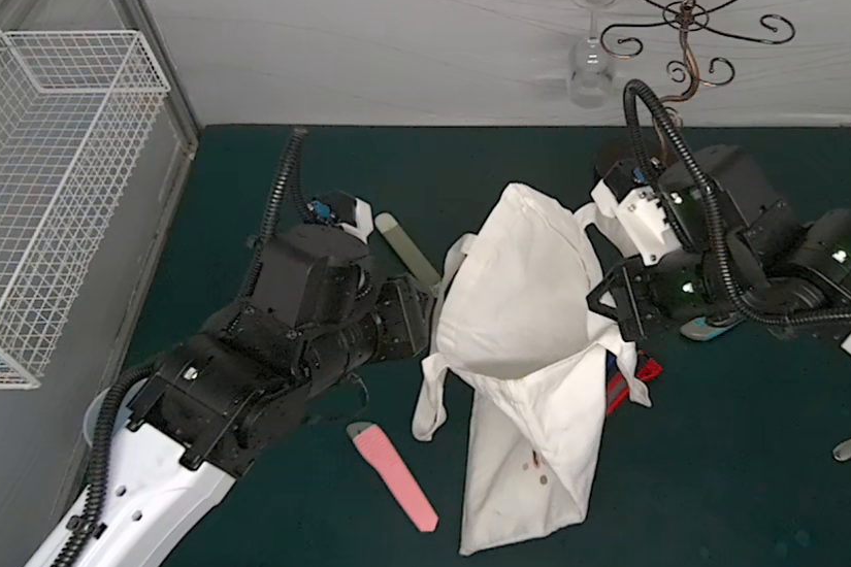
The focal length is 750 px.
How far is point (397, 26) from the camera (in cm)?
111.6
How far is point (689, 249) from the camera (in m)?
0.55
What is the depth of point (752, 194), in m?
0.53
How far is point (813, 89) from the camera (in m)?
1.23
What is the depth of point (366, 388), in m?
0.61
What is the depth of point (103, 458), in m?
0.43
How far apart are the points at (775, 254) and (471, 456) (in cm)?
49.6
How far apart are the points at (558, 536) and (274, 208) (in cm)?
46.3
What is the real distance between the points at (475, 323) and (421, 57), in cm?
51.0
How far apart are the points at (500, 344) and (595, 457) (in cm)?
15.9
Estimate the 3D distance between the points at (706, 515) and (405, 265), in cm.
50.5
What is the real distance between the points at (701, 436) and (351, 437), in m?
0.42
